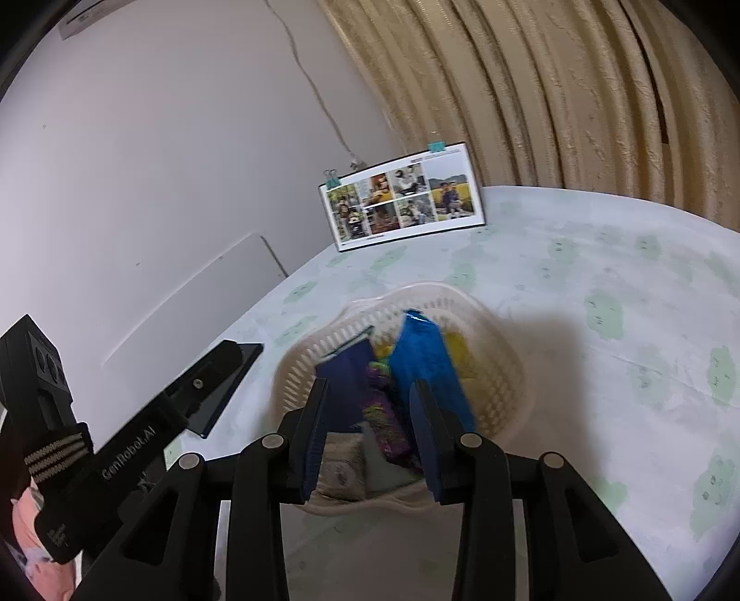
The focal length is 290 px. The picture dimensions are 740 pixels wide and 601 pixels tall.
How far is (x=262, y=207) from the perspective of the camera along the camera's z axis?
2.975 ft

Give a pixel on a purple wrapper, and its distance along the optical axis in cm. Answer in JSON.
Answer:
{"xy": [386, 416], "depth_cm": 16.3}

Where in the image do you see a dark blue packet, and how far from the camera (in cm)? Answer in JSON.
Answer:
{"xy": [349, 370], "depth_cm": 20.2}

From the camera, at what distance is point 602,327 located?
0.198 m

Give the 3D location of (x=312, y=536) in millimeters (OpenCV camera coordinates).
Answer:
(-42, 171, 167)

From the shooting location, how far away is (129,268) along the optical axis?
26.47 inches

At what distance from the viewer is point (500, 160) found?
78.2 centimetres

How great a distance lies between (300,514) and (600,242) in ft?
1.509

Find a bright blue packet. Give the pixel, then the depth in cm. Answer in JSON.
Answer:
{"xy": [425, 356], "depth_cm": 16.1}

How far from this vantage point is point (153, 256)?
2.364 feet

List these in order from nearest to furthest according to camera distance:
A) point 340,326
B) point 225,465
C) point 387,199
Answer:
point 225,465, point 340,326, point 387,199

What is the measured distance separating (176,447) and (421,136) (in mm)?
1243

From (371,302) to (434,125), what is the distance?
1.019 metres

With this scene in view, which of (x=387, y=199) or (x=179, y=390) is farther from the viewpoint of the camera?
(x=387, y=199)

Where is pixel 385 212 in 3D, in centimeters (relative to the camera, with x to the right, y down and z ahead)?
(3.1, -18.6, 49.4)

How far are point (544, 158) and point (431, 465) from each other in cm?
92.0

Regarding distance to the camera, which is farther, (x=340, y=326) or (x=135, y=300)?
(x=135, y=300)

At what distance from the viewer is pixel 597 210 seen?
30.7cm

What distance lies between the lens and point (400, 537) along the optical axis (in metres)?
0.148

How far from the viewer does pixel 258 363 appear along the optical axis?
14.93 inches
